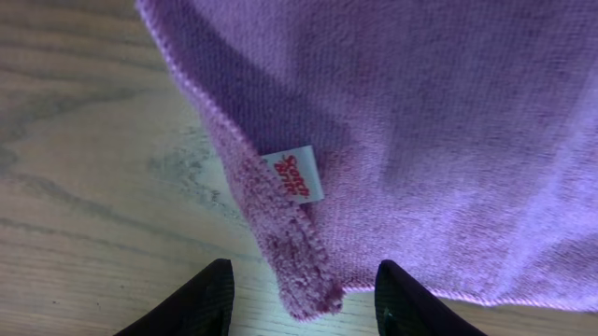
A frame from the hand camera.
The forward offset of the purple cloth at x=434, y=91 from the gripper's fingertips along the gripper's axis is 3 centimeters.
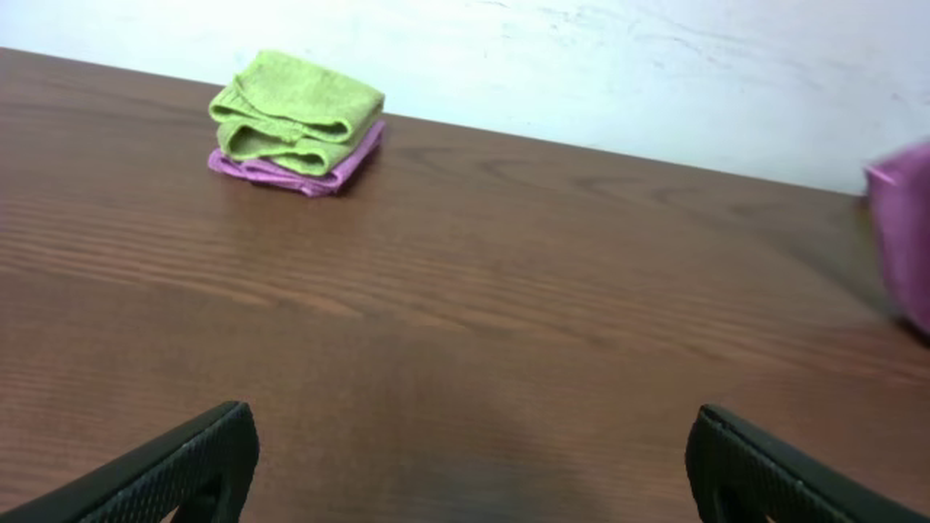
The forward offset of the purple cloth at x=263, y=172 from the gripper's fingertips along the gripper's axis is 33 centimeters.
